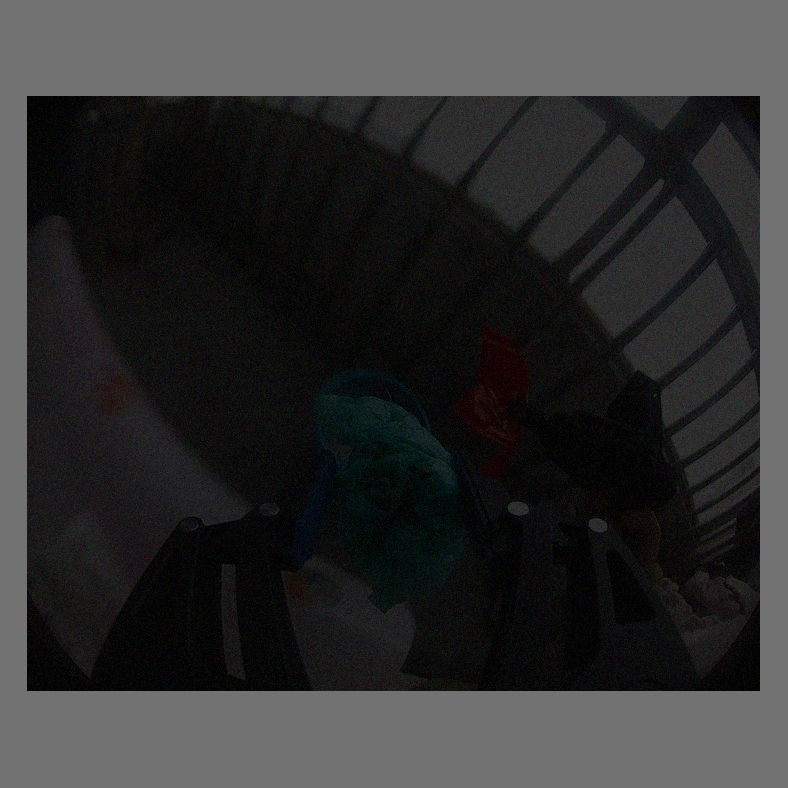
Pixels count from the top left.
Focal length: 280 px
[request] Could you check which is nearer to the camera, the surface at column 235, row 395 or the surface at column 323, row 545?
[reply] That would be the surface at column 323, row 545.
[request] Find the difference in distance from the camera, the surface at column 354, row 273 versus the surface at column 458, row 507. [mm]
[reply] Estimated 718 millimetres.
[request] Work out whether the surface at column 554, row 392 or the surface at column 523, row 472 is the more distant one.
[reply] The more distant is the surface at column 523, row 472.
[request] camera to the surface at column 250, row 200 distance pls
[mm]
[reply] Its depth is about 780 millimetres.
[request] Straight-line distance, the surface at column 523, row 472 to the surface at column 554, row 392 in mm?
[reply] Best guess: 357 millimetres.
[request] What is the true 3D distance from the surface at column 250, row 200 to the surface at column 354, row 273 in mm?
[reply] About 546 millimetres apart.
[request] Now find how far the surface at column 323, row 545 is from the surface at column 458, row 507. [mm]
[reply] approx 657 millimetres
